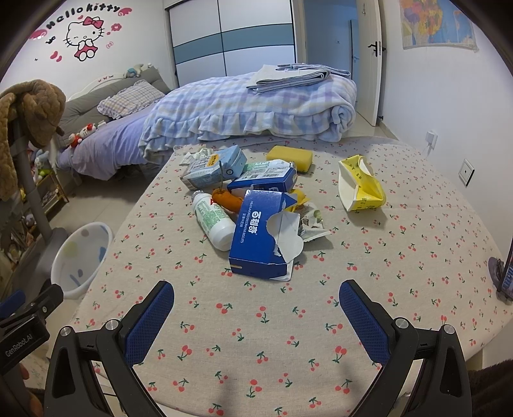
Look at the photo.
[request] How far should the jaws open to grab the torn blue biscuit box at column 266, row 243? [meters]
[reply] It measures about 0.081m.
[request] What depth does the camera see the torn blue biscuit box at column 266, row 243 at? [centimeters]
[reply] Looks like 21.7cm.
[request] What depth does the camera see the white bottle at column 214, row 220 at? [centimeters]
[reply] That's 24.8cm.
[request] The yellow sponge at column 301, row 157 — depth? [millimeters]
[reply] Roughly 370mm.
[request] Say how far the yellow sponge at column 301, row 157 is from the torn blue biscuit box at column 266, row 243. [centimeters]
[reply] roughly 23.2cm
